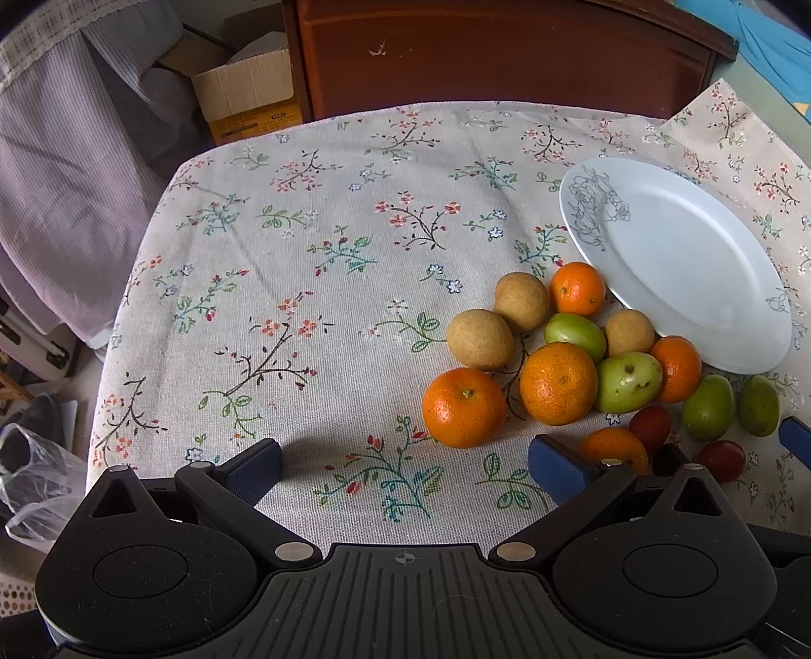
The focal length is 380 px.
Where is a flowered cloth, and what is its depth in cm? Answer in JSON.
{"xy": [305, 268], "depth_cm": 21.0}
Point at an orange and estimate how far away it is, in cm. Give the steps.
Pixel: (558, 376)
Endpoints: (558, 341), (558, 425)
Size in pixels = 425 − 341 = 84 px
Physical size ≈ 3.4 cm
Depth = focal length × physical size ÷ size in pixels = 380 × 3.4 ÷ 84 = 15.4 cm
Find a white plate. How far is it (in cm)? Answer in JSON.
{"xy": [668, 248], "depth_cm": 21.3}
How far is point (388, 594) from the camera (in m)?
0.050
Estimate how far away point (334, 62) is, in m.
0.250
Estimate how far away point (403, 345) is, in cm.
18.3
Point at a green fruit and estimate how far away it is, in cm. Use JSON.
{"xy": [629, 380], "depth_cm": 13.8}
